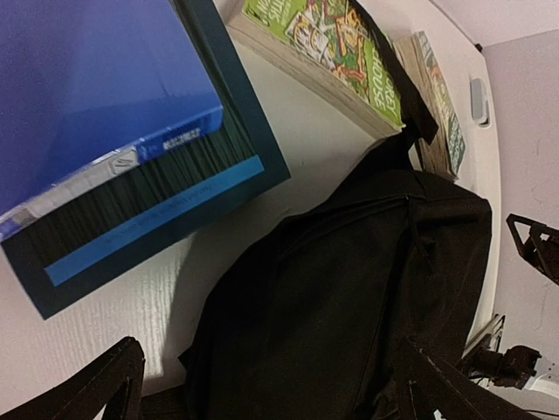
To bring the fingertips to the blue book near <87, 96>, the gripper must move 0.089 m to the left, 0.083 m up and 0.065 m forward.
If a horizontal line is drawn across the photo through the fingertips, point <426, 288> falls above it.
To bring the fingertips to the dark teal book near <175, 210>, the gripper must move 0.054 m to the left, 0.016 m up and 0.079 m forward.
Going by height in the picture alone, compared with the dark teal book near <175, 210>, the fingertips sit lower.
